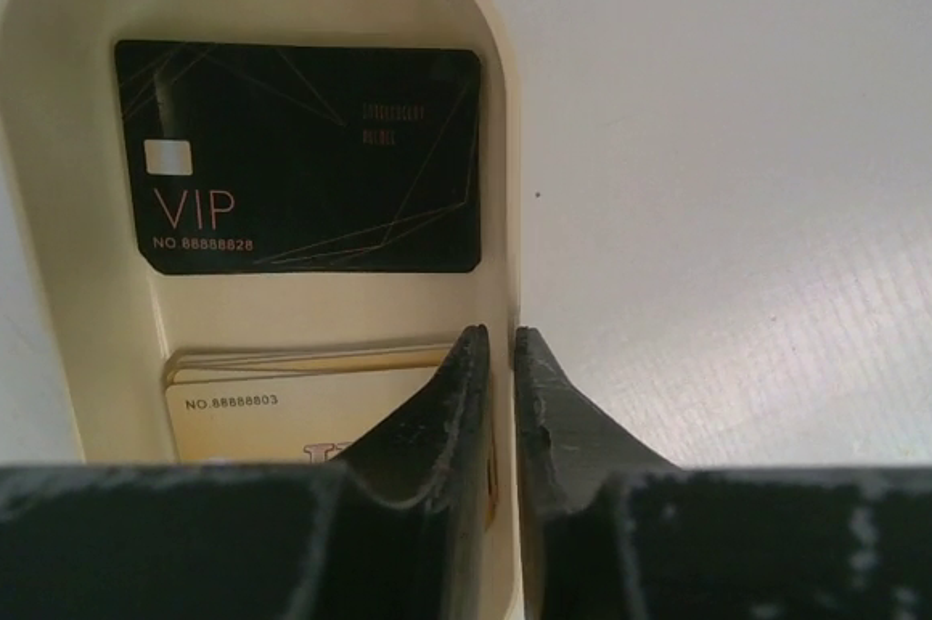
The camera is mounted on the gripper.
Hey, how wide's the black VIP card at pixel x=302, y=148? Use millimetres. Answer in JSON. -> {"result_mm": 55}
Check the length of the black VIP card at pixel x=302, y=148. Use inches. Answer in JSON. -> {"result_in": 3.3}
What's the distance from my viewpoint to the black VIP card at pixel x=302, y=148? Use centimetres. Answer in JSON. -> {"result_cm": 16.7}
